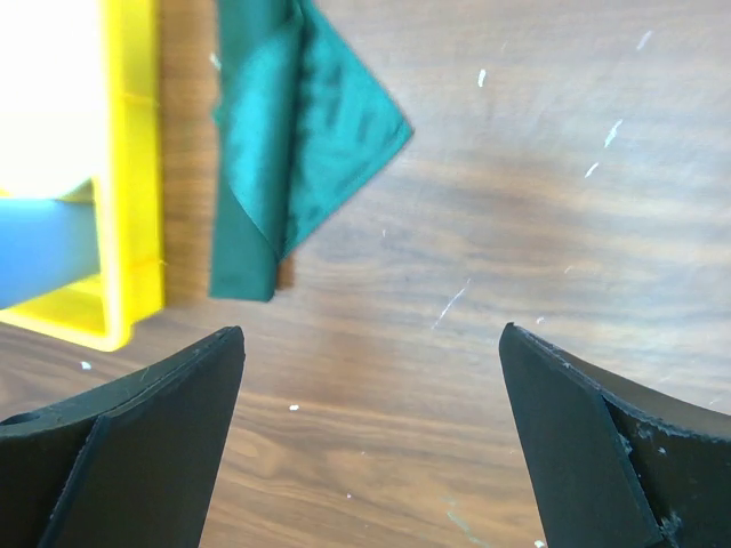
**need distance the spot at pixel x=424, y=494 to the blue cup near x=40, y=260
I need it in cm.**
33.9 cm

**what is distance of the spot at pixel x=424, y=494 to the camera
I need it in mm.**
354 mm

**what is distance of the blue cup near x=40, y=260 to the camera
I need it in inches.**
12.8 in

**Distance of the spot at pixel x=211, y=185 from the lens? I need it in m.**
0.349 m

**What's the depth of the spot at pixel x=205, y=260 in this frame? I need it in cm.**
36.8 cm

